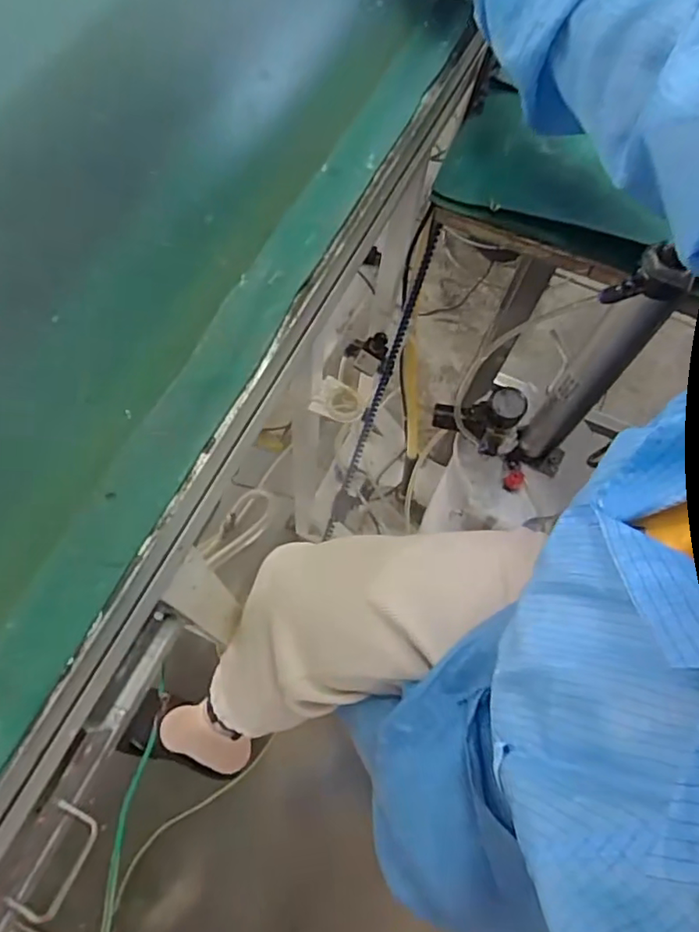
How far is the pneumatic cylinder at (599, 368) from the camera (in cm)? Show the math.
Endpoints: (658, 300), (525, 460)
Real size ~ 21.1 cm
Apparent size = sqrt((658 - 525)**2 + (460 - 300)**2) = 208 px
Focal length ~ 580 px
Distance from the camera = focal length * real size / apparent size = 580 * 21.1 / 208 = 58.8 cm
